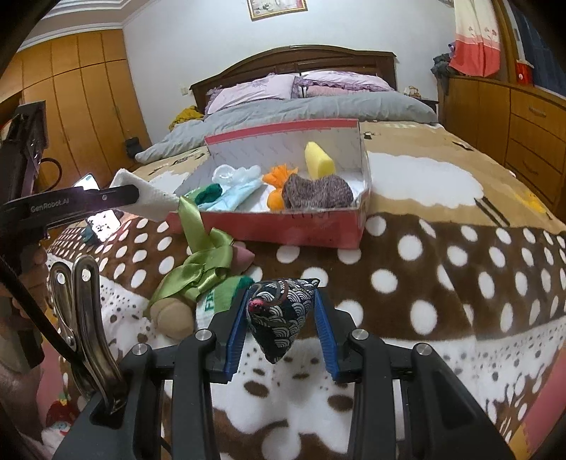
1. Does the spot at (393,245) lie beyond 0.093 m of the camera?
Yes.
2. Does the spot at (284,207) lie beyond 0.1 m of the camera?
Yes.
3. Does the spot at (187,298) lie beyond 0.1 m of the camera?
Yes.
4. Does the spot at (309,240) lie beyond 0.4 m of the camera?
No.
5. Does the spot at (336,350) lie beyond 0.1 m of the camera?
No.
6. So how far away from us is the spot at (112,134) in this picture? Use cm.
That's 169.5 cm.
